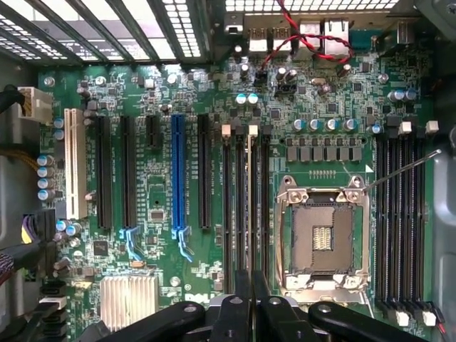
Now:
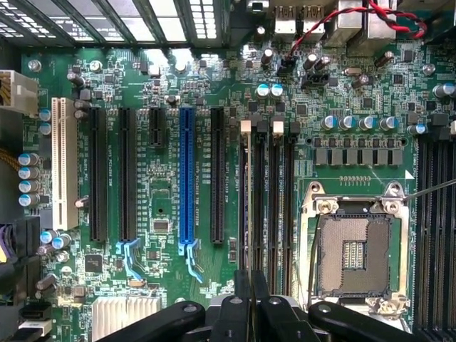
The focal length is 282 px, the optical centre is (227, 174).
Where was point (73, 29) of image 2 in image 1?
[80, 50]
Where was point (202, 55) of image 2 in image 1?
[190, 70]
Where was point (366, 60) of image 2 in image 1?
[330, 71]
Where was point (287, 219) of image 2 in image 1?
[264, 208]
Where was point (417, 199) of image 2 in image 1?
[376, 189]
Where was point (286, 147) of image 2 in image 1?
[261, 147]
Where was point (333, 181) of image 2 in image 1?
[304, 175]
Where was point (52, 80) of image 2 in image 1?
[64, 93]
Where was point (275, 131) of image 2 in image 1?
[251, 133]
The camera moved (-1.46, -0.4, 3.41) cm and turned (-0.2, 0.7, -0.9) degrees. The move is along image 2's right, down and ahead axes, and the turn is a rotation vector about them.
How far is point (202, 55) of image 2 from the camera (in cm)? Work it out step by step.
Same point in image 1: (190, 70)
Lens distortion: small
With the camera's turn undone = (190, 70) rotated by (0.2, -0.7, 0.9) degrees = (188, 68)
Disparity in x = 188 - 202 = -14 px
Pixels from centre = 188 - 227 = -39 px
Depth = (focal length * move right - pixels from centre * move ahead) / disparity = (282 * (-1.46) - (-39) * 3.41) / (-14) = (-411.72 - (-132.99)) / (-14) = -278.73 / (-14) = 19.9 cm
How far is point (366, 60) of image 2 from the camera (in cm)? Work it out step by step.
Same point in image 1: (330, 71)
Lens distortion: small
With the camera's turn undone = (330, 71) rotated by (0.2, -0.7, 0.9) degrees = (328, 72)
Disparity in x = 328 - 366 = -38 px
Pixels from centre = 328 - 227 = 101 px
Depth = (focal length * move right - pixels from centre * move ahead) / disparity = (282 * (-1.46) - 101 * 3.41) / (-38) = (-411.72 - 344.41) / (-38) = -756.13 / (-38) = 19.9 cm
